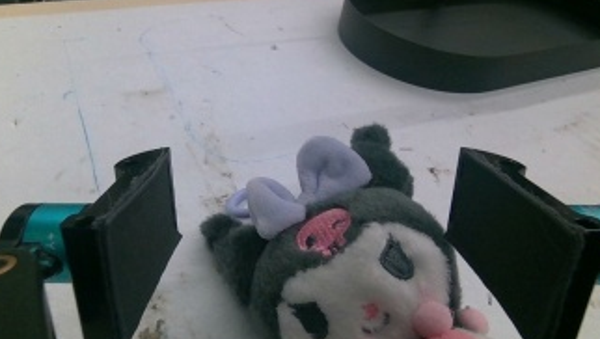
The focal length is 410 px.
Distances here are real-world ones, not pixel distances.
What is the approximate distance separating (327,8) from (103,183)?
0.28m

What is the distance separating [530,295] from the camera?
0.08 m

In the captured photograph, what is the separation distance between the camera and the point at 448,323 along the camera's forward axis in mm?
111

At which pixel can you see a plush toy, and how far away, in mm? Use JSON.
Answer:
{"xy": [354, 282], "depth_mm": 116}

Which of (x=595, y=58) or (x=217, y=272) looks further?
(x=595, y=58)

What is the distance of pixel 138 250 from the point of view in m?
0.08

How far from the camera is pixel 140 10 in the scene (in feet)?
1.09

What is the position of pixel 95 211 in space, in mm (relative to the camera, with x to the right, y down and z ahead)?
(-36, 7, 70)

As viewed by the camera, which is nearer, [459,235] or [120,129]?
[459,235]

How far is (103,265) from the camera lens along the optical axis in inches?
2.64

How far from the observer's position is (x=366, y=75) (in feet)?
0.99

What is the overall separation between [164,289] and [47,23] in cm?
25.2

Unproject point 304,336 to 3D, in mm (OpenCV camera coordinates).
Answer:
(1, 49, 119)

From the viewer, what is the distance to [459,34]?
37.4 cm

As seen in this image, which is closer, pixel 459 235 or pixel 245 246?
pixel 459 235

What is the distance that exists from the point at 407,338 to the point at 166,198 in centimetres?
7.6

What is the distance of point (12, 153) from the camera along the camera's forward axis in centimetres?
19.7

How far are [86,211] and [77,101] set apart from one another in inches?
7.69
